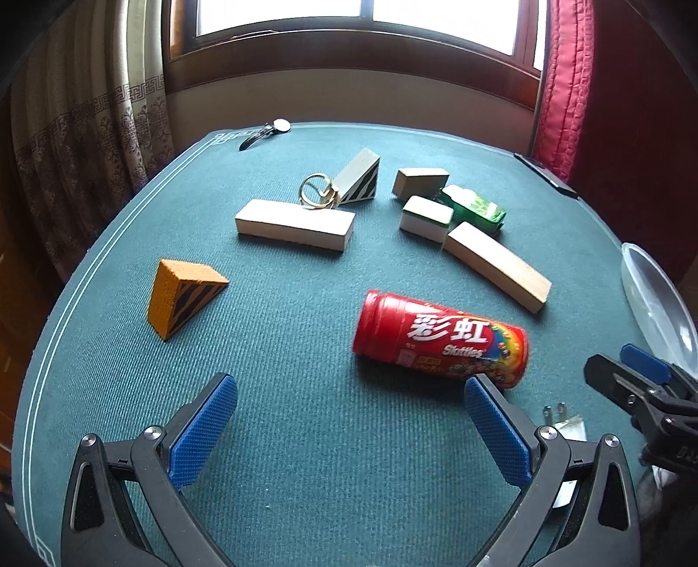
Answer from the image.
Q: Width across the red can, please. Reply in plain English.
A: Somewhere near 0.033 m.
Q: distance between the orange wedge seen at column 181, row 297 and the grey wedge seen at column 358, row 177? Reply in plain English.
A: Around 0.172 m.
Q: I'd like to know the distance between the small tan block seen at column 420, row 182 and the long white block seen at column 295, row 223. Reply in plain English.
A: 0.126 m or so.
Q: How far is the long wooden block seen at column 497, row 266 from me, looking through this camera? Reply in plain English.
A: Roughly 0.172 m.
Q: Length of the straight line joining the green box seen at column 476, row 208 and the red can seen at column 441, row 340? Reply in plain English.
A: Estimated: 0.157 m.
